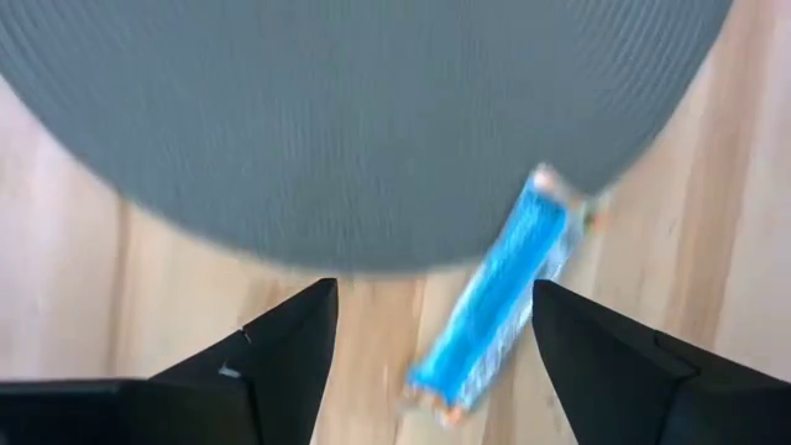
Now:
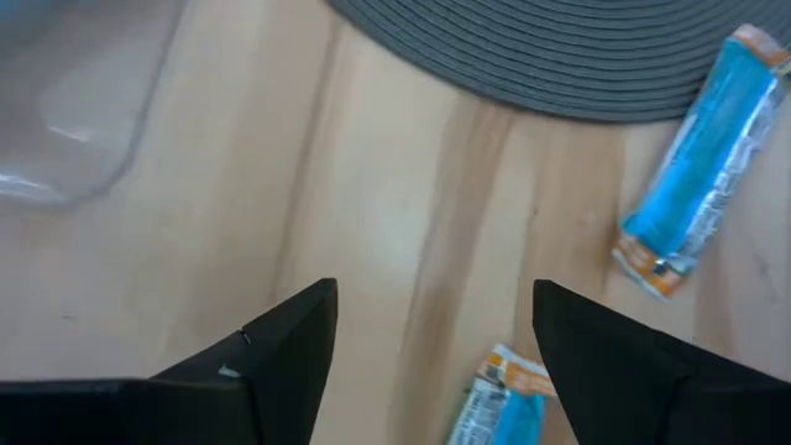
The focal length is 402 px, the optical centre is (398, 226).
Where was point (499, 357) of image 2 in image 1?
out of view
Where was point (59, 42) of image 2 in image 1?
out of view
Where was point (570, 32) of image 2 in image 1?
[366, 193]
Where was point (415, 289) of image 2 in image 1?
hidden
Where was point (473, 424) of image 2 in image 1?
out of view
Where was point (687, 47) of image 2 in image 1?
[493, 189]
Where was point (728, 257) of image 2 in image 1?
[520, 383]
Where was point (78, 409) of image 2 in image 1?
on the gripper
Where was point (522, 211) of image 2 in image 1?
hidden
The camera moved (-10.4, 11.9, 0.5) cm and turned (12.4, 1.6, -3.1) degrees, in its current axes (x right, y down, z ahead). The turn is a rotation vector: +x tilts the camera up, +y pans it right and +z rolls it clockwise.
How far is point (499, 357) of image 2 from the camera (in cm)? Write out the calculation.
In image 1: out of view, so can't triangulate
Depth by eye ≈ 16.8 cm
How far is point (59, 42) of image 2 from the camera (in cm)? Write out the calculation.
In image 1: out of view, so can't triangulate
Depth by eye ≈ 15.5 cm
